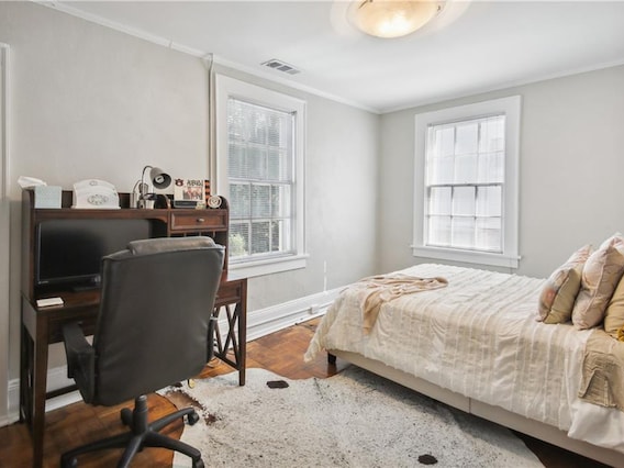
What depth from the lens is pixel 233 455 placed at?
1.83m

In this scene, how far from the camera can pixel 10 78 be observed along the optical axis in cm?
208

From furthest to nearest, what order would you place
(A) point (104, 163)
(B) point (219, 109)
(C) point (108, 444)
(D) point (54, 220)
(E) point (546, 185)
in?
(E) point (546, 185) > (B) point (219, 109) > (A) point (104, 163) > (D) point (54, 220) > (C) point (108, 444)

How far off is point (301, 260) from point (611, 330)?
2.70 metres

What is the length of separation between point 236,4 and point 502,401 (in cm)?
274

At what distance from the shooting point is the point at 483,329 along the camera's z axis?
2033 millimetres

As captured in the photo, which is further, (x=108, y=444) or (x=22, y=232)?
(x=22, y=232)

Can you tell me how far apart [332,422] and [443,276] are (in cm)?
160

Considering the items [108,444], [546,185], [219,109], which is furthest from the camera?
[546,185]

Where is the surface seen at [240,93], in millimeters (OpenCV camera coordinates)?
(-650, -1259, 3305)

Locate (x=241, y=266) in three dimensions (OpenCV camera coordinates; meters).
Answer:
(-0.66, 0.30, 3.39)

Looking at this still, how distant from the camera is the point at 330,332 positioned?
8.79 ft

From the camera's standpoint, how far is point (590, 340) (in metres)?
1.74

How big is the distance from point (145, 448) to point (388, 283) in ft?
6.13

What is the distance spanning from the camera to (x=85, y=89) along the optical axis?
240cm

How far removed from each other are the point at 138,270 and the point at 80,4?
1.93m

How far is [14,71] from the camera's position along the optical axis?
2.10 metres

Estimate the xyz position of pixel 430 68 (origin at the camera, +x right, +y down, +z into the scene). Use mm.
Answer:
(1076, -1513, 3437)

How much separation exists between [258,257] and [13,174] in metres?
2.06

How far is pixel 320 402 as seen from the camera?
2.34m

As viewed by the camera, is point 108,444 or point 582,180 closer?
point 108,444

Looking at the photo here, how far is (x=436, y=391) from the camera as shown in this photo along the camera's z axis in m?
2.22
